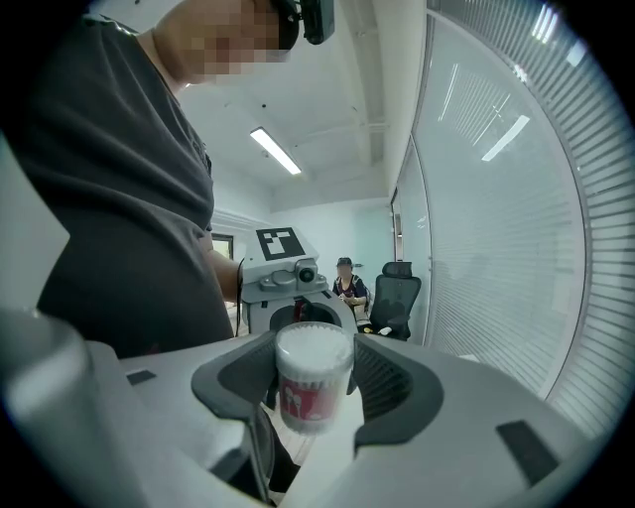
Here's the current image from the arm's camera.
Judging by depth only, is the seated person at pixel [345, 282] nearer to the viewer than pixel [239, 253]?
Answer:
yep
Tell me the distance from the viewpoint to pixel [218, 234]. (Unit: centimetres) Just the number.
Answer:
286.3
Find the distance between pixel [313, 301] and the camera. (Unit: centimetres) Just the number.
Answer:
16.6
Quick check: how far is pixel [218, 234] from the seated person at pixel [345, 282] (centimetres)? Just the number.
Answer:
282.2
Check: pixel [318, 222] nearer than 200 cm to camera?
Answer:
nope
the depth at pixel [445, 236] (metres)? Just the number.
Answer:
0.810
